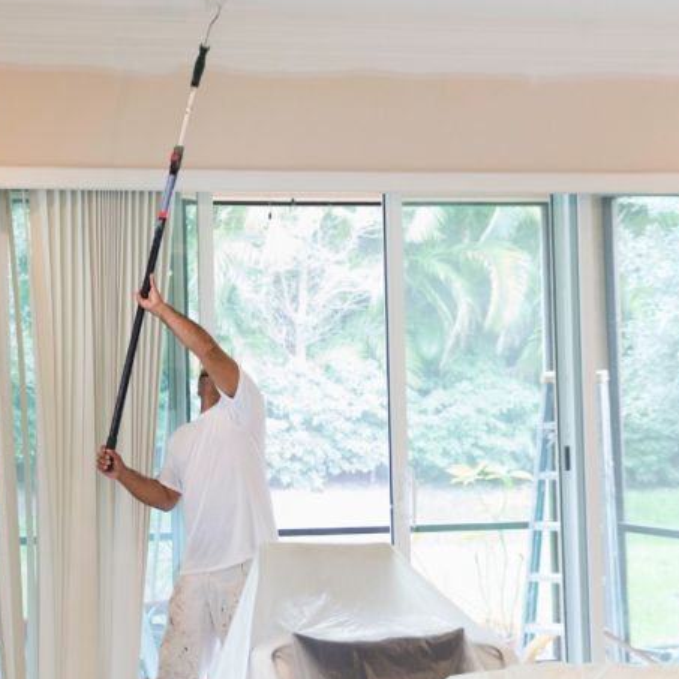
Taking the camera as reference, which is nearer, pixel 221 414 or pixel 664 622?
pixel 221 414

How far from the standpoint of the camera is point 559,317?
5.02 m

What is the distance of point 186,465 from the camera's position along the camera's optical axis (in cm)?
431

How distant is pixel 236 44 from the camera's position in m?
4.66

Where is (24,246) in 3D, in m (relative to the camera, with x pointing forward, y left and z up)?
(4.50, 1.07, 0.31)

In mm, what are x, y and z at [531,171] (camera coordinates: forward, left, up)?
(4877, -708, 619)

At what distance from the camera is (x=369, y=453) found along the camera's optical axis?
486 centimetres

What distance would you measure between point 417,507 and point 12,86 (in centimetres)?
207

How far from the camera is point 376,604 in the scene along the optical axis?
299cm

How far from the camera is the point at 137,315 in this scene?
428cm

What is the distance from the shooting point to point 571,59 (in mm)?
4906

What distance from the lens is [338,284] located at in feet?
16.0

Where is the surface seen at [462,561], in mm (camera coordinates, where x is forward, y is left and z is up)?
(4937, -463, -835)

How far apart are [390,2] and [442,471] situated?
1696mm

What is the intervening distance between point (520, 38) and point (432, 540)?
1.87 metres

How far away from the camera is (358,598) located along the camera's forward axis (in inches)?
119

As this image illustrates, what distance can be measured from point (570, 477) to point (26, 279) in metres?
2.14

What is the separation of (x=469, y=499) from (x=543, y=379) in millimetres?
538

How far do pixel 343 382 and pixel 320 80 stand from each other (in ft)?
3.59

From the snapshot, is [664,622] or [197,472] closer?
[197,472]
